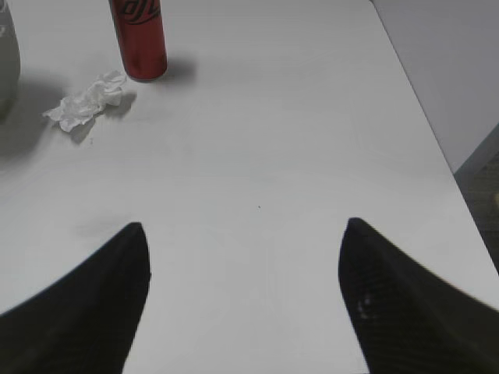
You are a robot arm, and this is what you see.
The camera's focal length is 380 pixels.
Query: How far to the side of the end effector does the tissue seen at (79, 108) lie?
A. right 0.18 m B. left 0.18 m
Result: B. left 0.18 m
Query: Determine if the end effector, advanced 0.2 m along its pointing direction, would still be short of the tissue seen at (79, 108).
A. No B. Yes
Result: B. Yes
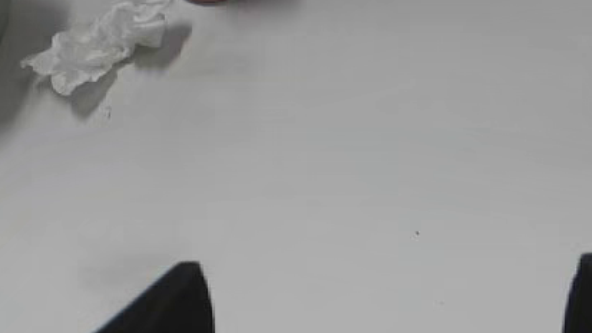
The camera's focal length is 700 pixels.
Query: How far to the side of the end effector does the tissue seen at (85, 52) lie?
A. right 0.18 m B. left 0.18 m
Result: B. left 0.18 m
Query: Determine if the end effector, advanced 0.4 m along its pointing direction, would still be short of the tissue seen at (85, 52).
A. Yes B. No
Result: B. No
